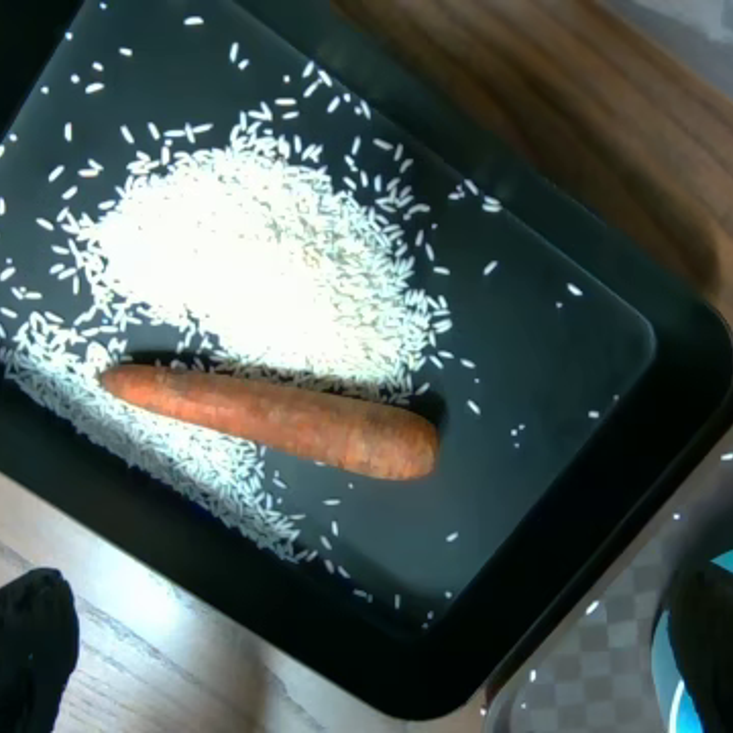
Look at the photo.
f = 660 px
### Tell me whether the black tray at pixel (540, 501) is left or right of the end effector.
Relative to the gripper, the black tray at pixel (540, 501) is on the right.

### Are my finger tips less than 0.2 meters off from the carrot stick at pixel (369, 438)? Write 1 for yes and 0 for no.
1

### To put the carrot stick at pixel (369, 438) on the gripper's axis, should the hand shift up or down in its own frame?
For pointing at the carrot stick at pixel (369, 438), the required vertical shift in the end effector's frame is down.

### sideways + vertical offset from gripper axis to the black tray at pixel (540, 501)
Aligning the claw with the black tray at pixel (540, 501) in gripper coordinates takes 0.071 meters right and 0.095 meters down.

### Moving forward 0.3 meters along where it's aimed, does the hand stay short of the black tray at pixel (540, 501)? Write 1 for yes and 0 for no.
0

